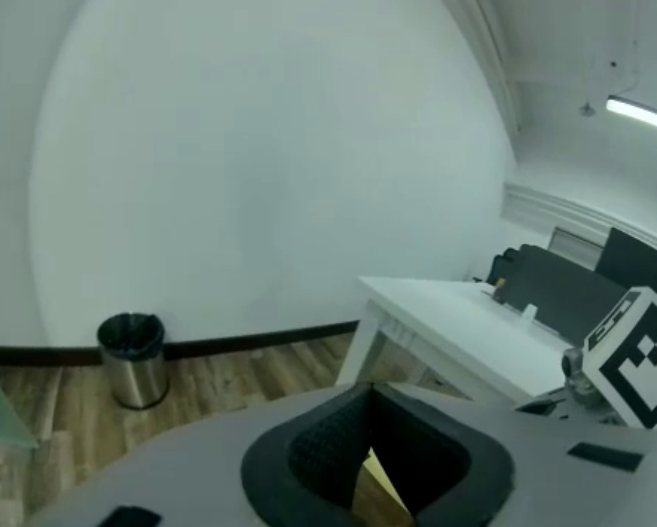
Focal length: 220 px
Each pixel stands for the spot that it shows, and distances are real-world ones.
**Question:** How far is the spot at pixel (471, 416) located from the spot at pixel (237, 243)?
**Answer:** roughly 1.015 m

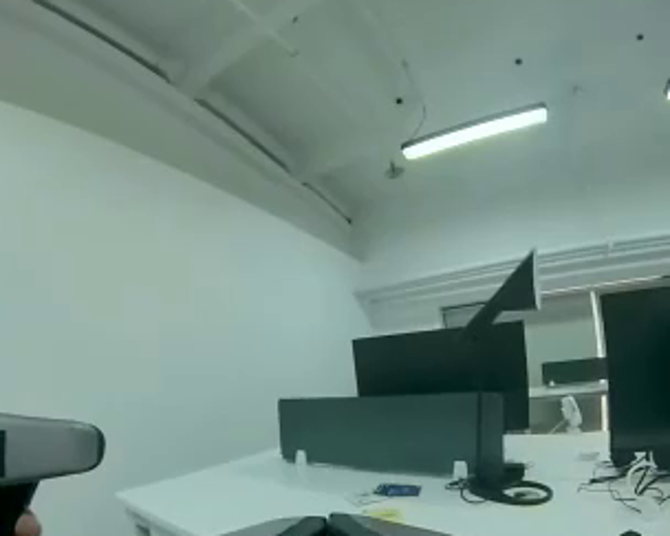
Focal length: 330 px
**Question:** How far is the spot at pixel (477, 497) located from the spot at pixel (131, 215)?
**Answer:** roughly 2.166 m

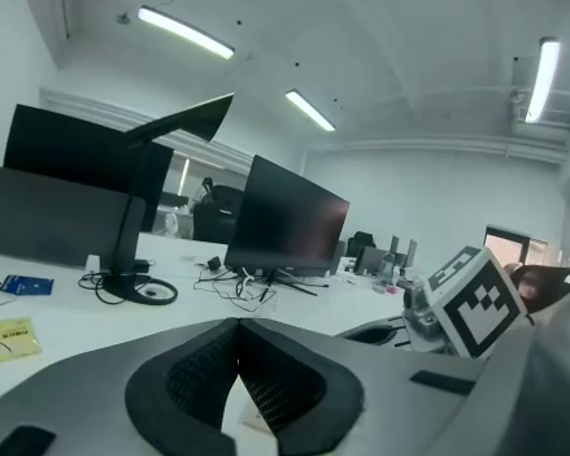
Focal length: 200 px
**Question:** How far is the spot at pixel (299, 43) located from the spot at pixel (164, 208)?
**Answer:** roughly 3.453 m

